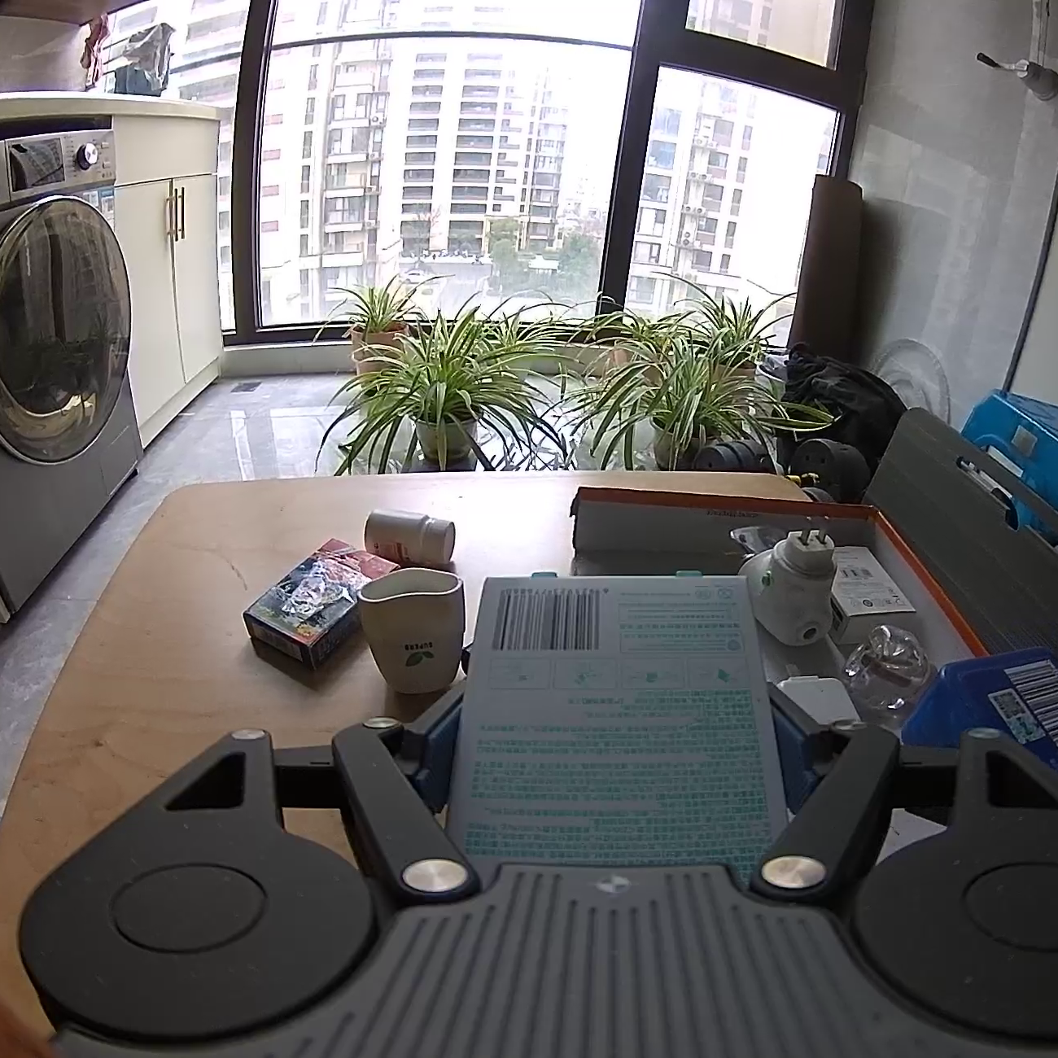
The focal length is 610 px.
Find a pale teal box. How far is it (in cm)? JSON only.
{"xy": [615, 717], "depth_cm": 11.5}
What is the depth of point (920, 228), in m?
1.371
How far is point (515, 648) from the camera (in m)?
0.125
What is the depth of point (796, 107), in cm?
153.4
